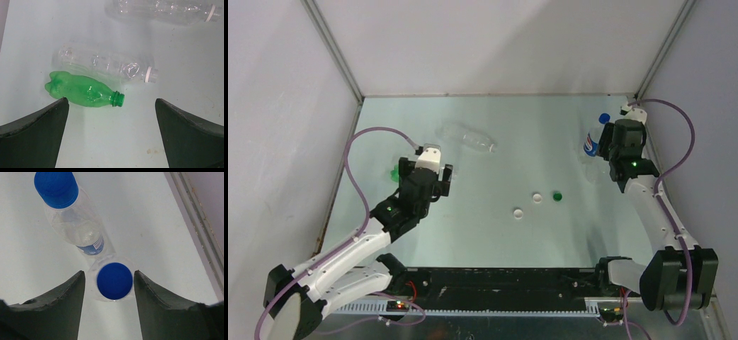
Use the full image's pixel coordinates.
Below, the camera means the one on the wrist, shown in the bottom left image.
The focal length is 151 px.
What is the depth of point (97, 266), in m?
0.332
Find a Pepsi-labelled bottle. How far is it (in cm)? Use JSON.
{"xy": [80, 229], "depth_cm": 16.4}
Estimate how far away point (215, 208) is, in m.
0.348
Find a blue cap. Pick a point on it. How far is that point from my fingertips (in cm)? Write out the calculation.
Where the fingertips would meet: at (108, 274), depth: about 14.9 cm
Blue cap: at (56, 187), depth: about 11.1 cm
Ahead = object depth - fingertip depth = 11.1 - 14.9 = -3.8 cm
Right of the fingertips: about -3.9 cm
Down from the fingertips: about -6.9 cm
Straight-line distance = sqrt(ahead^2 + right^2 + down^2) = sqrt((-3.8)^2 + (-3.9)^2 + (-6.9)^2) = 8.8 cm
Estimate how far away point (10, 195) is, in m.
0.369
